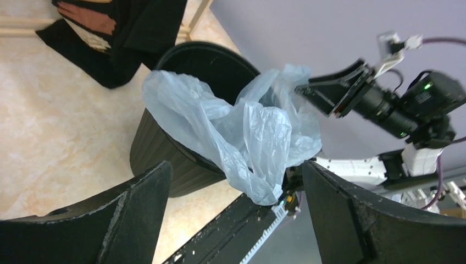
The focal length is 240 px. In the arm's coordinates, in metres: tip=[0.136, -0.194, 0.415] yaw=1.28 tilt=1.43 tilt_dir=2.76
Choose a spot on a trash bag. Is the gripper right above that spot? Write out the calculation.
Trash bag: at (256, 136)
Going straight down, the gripper lands at: (122, 234)
Offset right in the image ≈ 0.065 m
Offset up in the image ≈ 0.071 m
Image right, in the arm's axes = (cos(yaw), sin(yaw)) = (cos(1.28), sin(1.28)) = (0.287, 0.958)
Image up, in the arm's axes = (-sin(yaw), cos(yaw)) = (-0.958, 0.287)
Move = offset right · image right + offset up · image up = 0.065 · (0.287, 0.958) + 0.071 · (-0.958, 0.287) = (-0.049, 0.083) m
New position = tip + move = (0.136, -0.194) + (-0.049, 0.083) = (0.087, -0.111) m
Length of the move = √((-0.049)² + 0.083²) = 0.096 m
Lined up (within 0.02 m)? 0.096 ≥ 0.02, so no
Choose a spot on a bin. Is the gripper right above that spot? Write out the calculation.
Bin: at (199, 59)
Going straight down, the gripper lands at: (122, 234)
Offset right in the image ≈ 0.029 m
Offset up in the image ≈ 0.269 m
Image right, in the arm's axes = (cos(yaw), sin(yaw)) = (cos(1.28), sin(1.28)) = (0.287, 0.958)
Image up, in the arm's axes = (-sin(yaw), cos(yaw)) = (-0.958, 0.287)
Move = offset right · image right + offset up · image up = 0.029 · (0.287, 0.958) + 0.269 · (-0.958, 0.287) = (-0.249, 0.105) m
New position = tip + move = (0.136, -0.194) + (-0.249, 0.105) = (-0.113, -0.089) m
Length of the move = √((-0.249)² + 0.105²) = 0.270 m
Lined up (within 0.02 m)? 0.270 ≥ 0.02, so no
